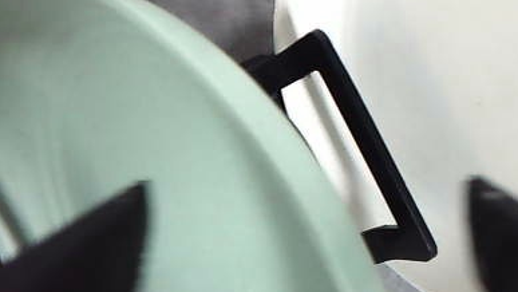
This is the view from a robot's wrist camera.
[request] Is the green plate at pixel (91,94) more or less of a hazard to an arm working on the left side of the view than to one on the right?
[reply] More.
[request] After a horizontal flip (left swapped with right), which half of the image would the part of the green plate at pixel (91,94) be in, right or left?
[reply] Right.
